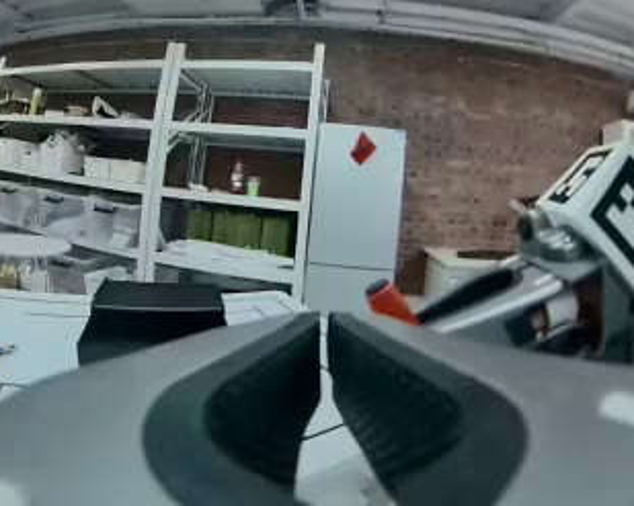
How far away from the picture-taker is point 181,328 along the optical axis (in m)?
0.586

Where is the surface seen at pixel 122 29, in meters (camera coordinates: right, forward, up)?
(-2.017, 2.246, 2.117)

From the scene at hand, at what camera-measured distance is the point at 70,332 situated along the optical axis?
1.697 feet

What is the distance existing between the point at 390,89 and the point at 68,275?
2.840 m

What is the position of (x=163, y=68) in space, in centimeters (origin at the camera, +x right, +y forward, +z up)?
(-104.7, 167.0, 117.1)

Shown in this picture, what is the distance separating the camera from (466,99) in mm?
2211

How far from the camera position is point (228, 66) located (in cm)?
166.9

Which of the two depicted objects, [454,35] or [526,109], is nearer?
[454,35]

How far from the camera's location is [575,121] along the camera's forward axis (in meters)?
2.178

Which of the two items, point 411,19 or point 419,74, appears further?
point 419,74

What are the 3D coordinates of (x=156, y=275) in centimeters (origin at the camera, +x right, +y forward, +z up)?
(-120.3, 226.2, -21.4)

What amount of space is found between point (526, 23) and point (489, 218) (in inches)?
63.81

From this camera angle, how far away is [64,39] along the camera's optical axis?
7.526 feet

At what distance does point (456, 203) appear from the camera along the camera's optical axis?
2.380m

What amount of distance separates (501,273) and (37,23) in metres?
4.759

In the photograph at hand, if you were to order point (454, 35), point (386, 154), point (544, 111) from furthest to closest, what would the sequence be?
point (544, 111) > point (454, 35) > point (386, 154)

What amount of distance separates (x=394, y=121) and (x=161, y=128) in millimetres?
1763

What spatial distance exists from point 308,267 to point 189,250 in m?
0.764

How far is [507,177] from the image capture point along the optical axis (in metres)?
2.318

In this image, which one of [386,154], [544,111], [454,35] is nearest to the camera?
[386,154]

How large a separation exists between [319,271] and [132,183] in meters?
1.354

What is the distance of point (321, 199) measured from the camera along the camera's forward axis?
1809mm

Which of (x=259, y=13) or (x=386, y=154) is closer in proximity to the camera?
(x=386, y=154)
